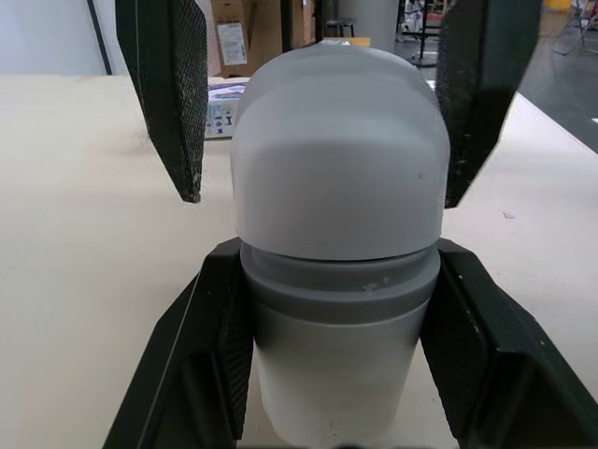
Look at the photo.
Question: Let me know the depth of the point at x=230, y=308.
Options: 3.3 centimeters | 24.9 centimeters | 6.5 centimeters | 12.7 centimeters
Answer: 6.5 centimeters

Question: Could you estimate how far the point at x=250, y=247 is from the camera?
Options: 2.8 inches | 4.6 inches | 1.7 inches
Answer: 2.8 inches

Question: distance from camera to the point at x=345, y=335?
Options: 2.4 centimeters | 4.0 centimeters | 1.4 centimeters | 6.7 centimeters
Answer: 6.7 centimeters

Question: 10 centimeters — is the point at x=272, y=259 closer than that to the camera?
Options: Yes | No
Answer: Yes

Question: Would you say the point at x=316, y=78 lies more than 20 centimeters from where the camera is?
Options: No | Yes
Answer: No

